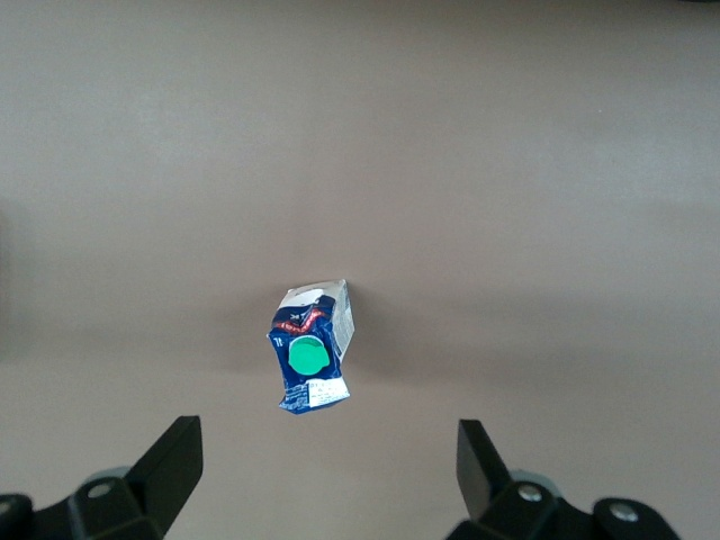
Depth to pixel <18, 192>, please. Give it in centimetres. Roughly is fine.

It's 54 centimetres away.

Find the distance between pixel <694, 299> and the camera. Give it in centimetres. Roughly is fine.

About 56 centimetres.

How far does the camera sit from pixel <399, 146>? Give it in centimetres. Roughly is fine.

Around 53 centimetres.

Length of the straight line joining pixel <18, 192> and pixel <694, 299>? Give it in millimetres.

approx 873 millimetres

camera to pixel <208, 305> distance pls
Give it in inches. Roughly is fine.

22 inches.

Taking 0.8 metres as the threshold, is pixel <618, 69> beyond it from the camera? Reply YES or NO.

NO

